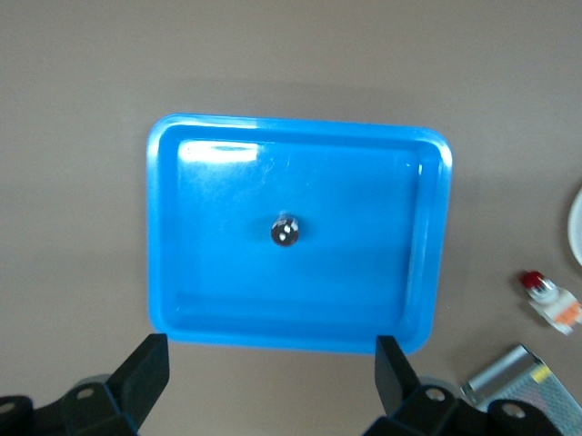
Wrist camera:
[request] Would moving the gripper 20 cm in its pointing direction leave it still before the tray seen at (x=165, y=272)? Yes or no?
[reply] yes
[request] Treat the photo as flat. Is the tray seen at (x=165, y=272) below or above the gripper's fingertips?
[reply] above
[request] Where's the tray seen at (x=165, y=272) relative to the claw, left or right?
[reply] left
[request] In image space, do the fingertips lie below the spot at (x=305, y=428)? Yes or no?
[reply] no
